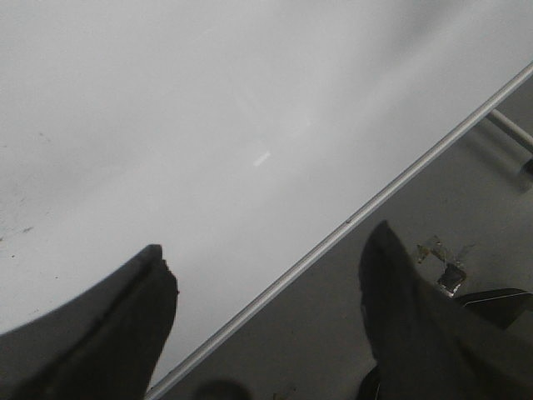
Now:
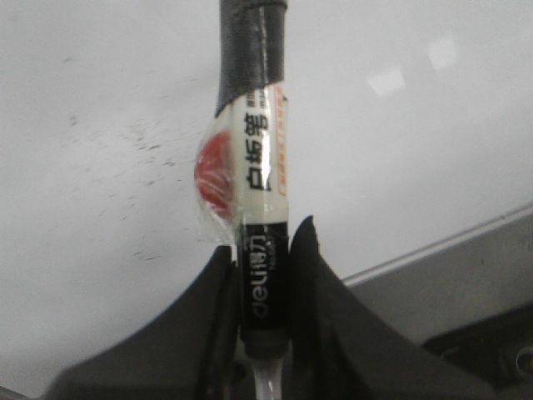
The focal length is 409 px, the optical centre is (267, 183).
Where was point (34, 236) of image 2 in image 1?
out of view
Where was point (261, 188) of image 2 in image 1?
out of view
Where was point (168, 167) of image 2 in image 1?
out of view
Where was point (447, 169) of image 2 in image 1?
[275, 189]
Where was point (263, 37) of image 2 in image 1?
out of view
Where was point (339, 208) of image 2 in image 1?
[191, 249]
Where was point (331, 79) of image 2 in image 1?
[137, 127]
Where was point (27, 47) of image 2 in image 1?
out of view
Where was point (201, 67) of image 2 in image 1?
[0, 135]
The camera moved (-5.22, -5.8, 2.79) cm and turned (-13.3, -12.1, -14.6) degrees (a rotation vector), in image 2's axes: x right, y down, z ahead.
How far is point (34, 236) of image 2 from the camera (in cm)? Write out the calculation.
Match in image 1: out of view, so can't triangulate
Depth by eye ~ 30.9 cm
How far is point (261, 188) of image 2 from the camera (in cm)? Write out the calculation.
Match in image 1: out of view, so can't triangulate
Depth by eye ~ 10.6 cm
